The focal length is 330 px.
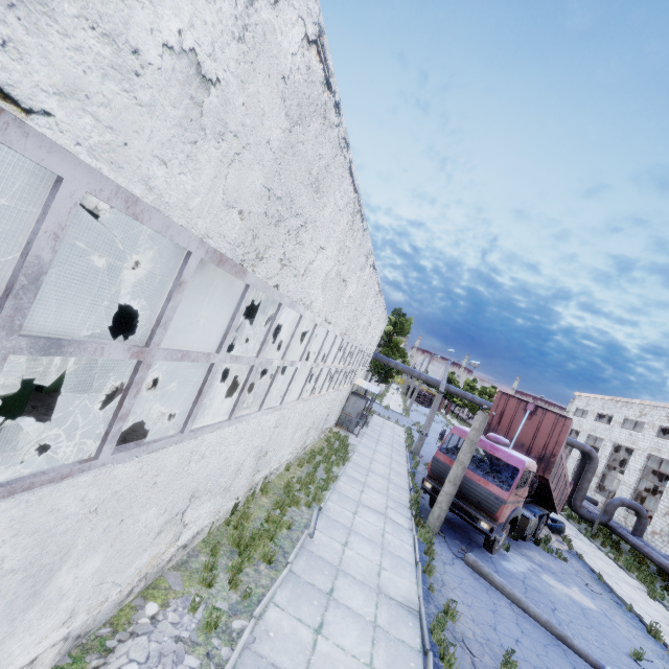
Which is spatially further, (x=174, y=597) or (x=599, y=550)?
(x=599, y=550)

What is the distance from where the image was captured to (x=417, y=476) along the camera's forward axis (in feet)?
59.4

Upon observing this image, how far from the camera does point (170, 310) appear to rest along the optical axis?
3387 mm

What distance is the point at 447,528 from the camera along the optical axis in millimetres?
12750

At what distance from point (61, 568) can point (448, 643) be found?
6.82m

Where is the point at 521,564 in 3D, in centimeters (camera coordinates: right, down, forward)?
(700, 865, 1255)

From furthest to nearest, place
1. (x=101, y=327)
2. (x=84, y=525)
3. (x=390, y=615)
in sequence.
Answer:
(x=101, y=327), (x=390, y=615), (x=84, y=525)

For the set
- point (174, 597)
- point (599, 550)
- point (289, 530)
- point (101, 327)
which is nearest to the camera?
point (174, 597)

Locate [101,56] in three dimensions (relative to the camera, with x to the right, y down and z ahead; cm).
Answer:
(-136, -162, 195)

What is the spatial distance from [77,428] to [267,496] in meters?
5.25

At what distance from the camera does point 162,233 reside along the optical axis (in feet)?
9.53

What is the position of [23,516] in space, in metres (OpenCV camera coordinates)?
(-2.53, 1.48, 2.72)

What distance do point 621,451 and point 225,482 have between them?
40414 millimetres

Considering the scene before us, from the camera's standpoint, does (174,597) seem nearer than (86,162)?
No

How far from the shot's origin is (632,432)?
99.8 feet

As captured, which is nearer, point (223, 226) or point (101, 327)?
point (223, 226)

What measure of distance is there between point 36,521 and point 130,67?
11.8ft

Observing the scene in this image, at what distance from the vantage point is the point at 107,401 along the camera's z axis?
35.2ft

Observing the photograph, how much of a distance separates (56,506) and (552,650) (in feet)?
37.5

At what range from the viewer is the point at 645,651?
31.1 ft

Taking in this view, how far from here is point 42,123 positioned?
183 cm

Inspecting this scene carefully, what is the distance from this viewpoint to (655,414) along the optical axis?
2873 cm

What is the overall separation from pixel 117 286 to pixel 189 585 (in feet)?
42.7
